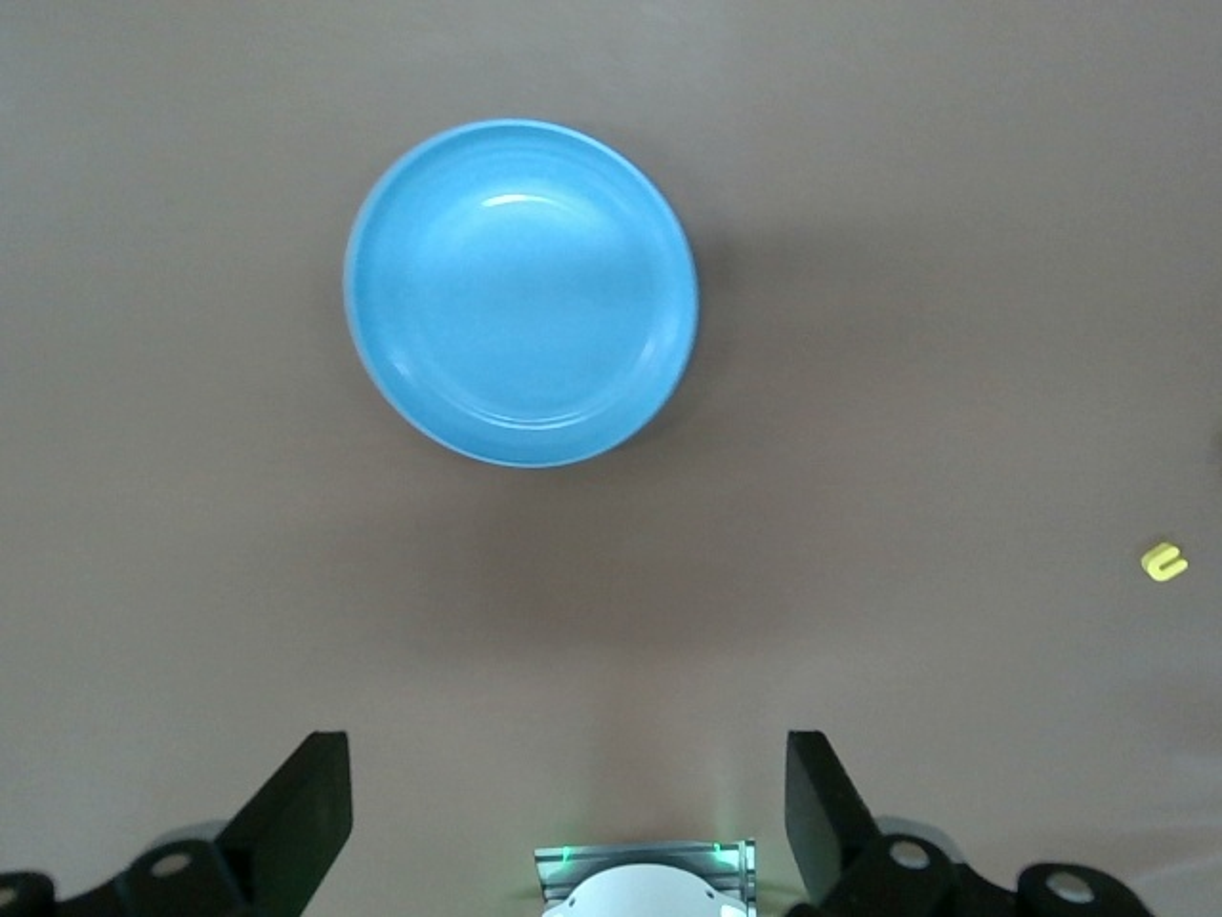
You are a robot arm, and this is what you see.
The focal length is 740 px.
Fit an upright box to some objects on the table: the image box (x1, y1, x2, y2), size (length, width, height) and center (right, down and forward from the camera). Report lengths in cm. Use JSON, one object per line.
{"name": "blue plate", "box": [346, 120, 697, 466], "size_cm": [19.4, 19.2, 2.2], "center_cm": [-5.0, -9.1, 43.5]}

